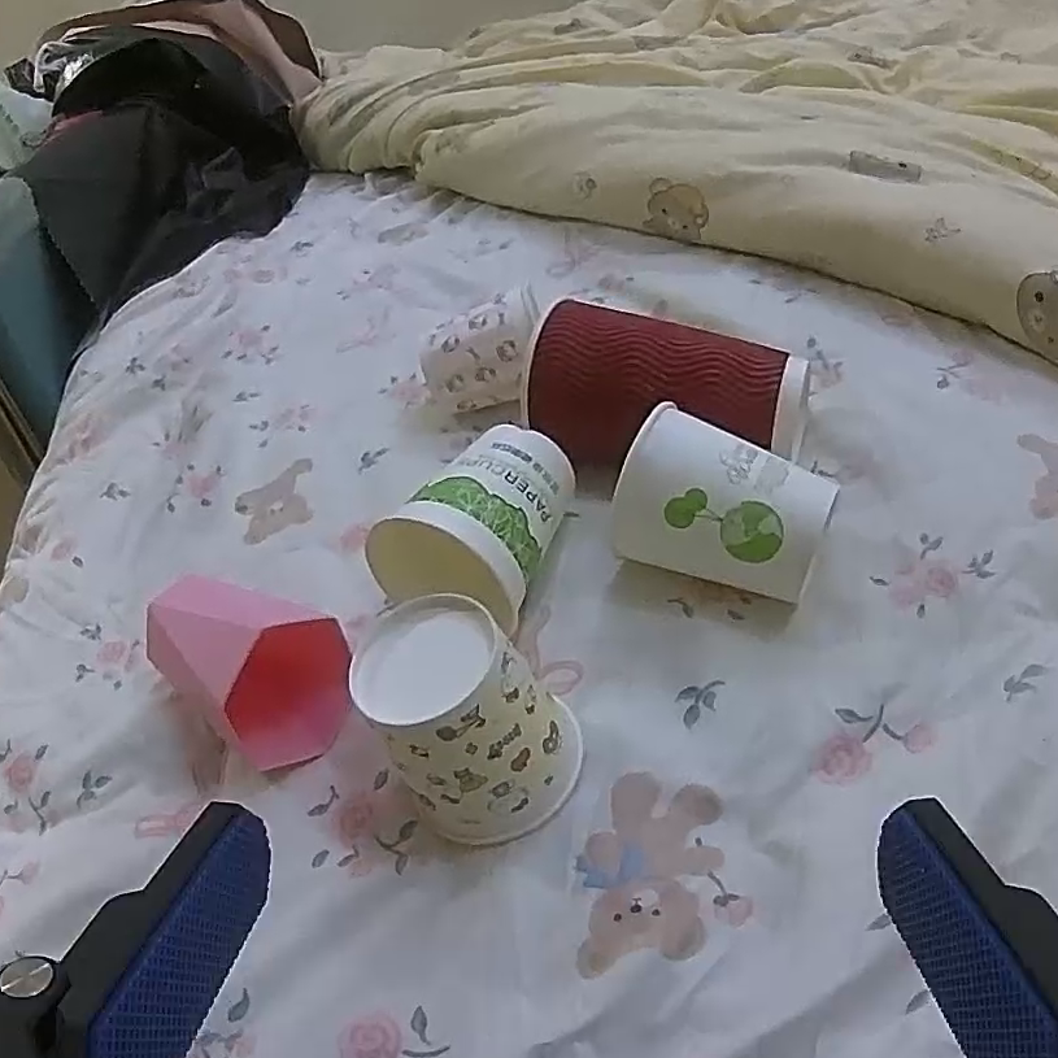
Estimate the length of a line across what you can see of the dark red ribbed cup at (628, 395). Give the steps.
Physical size ~ 11.8 cm
Opposite edges: (529, 374), (773, 426)
Size in pixels = sqrt((773 - 529)**2 + (426 - 374)**2) = 249 px
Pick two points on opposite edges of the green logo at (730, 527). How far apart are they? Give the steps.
Physical size ~ 4.8 cm
Opposite edges: (663, 512), (783, 539)
Size in pixels = sqrt((783 - 663)**2 + (539 - 512)**2) = 123 px
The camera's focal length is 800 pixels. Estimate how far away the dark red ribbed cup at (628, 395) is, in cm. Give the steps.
Distance = focal length * physical size / size in pixels = 800 * 11.8 / 249 = 37.9 cm
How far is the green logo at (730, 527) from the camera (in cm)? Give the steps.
Distance = focal length * physical size / size in pixels = 800 * 4.8 / 123 = 31.2 cm
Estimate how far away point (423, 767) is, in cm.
25.5
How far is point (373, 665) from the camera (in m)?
0.260
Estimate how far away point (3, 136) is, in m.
0.836
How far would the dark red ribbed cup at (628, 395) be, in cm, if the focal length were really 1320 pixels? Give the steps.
Distance = focal length * physical size / size in pixels = 1320 * 11.8 / 249 = 62.6 cm
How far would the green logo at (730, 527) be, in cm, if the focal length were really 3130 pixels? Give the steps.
Distance = focal length * physical size / size in pixels = 3130 * 4.8 / 123 = 122.1 cm
